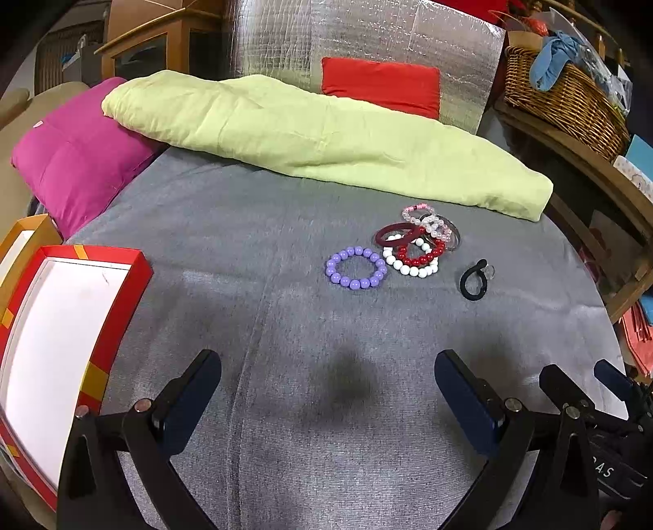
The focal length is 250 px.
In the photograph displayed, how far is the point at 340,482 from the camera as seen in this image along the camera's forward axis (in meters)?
0.12

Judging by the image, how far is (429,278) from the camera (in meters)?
0.24

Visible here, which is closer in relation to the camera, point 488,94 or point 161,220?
point 161,220

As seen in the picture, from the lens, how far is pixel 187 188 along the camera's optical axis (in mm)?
311

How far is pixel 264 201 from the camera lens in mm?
303

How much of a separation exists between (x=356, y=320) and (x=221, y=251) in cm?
14.9

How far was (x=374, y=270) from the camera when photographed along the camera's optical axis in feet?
0.79

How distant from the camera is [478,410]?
0.212 feet

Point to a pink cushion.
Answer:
(73, 158)

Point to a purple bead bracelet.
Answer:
[356,268]

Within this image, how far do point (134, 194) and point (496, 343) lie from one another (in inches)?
20.42

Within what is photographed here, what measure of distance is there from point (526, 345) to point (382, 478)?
19.8 cm

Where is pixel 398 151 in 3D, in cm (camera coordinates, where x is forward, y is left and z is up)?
(34.4, -11.3, 20.1)

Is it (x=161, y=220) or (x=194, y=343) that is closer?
(x=194, y=343)

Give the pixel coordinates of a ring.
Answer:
(473,279)

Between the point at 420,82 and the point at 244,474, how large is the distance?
97.4 centimetres

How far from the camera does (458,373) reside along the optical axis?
0.276 feet

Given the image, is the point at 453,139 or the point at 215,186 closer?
the point at 215,186

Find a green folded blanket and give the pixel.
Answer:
(318,134)

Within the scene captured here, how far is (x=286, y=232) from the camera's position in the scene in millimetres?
266

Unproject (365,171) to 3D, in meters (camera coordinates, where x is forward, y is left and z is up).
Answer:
(0.349, -0.060, 0.162)
